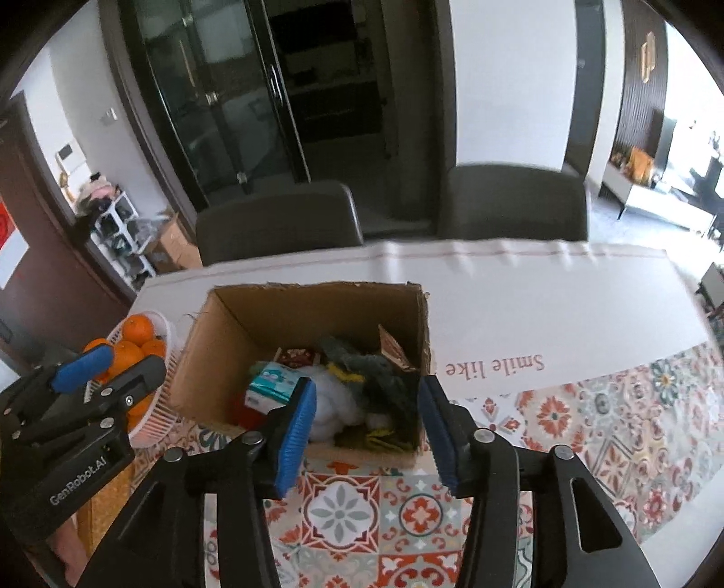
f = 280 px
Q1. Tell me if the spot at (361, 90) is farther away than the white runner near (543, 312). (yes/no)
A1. Yes

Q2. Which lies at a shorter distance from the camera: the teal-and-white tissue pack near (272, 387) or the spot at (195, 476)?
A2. The spot at (195, 476)

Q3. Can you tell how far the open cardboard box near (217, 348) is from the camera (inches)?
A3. 11.3 in

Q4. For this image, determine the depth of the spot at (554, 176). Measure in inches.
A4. 17.5 in

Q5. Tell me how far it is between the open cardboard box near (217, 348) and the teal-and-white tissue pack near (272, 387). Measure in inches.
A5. 3.4 in

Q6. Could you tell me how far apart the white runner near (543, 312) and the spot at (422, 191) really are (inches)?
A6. 52.0 in

